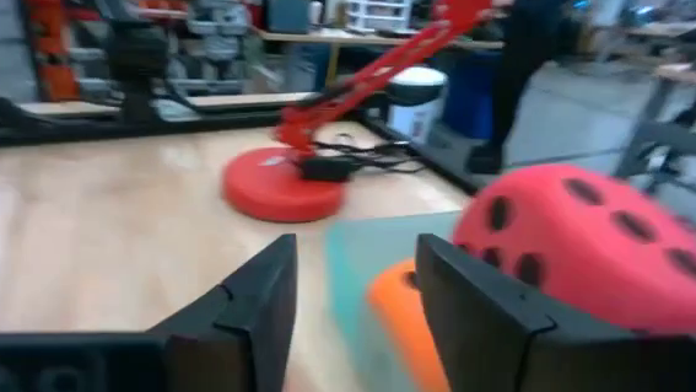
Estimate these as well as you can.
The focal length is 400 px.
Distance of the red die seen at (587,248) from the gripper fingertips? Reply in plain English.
From the end effector fingertips to the red die seen at (587,248) it is 9.2 centimetres.
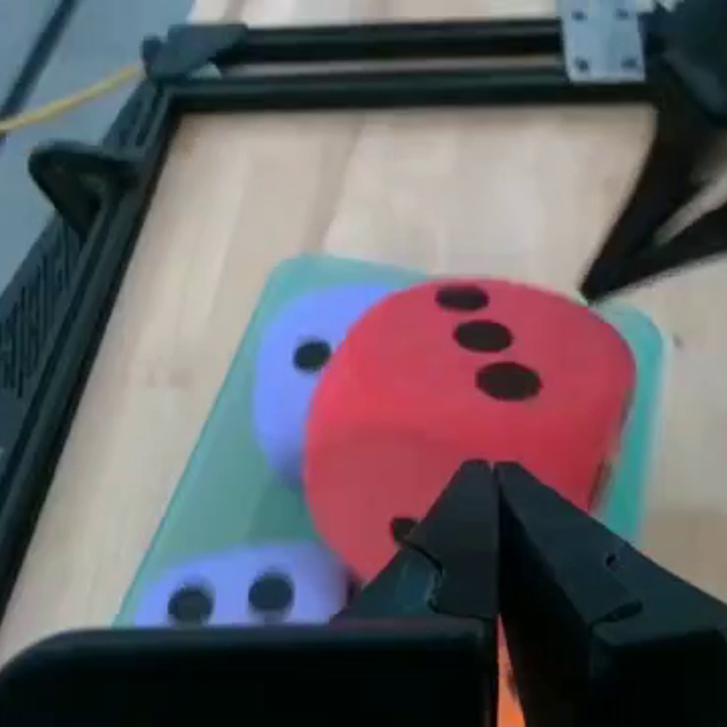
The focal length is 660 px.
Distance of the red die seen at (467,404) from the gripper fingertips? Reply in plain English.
From the end effector fingertips to the red die seen at (467,404) it is 5.7 centimetres.
